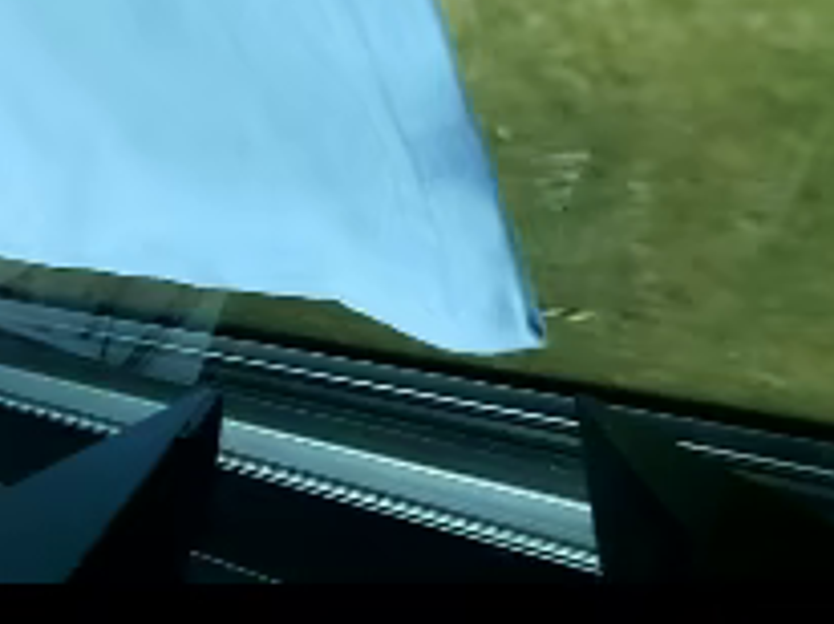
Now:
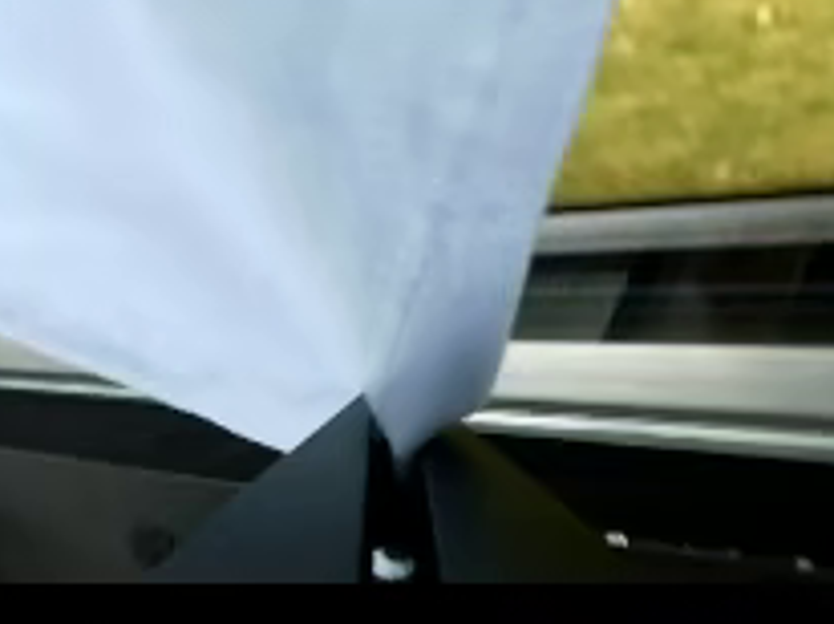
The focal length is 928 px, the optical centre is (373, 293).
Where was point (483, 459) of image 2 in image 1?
on the gripper
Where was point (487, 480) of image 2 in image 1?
on the gripper
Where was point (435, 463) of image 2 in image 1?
on the gripper
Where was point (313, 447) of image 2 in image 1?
on the gripper
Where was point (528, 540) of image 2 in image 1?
on the gripper
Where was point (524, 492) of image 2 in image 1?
on the gripper
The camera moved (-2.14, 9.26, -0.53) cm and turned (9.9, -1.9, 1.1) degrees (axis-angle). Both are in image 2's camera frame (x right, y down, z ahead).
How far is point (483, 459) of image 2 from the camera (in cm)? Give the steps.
Match in image 1: it moves with the camera, so can't triangulate
Estimated depth ~ 13.2 cm
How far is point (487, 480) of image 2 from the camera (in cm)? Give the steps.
Match in image 1: it moves with the camera, so can't triangulate
Estimated depth ~ 12.5 cm
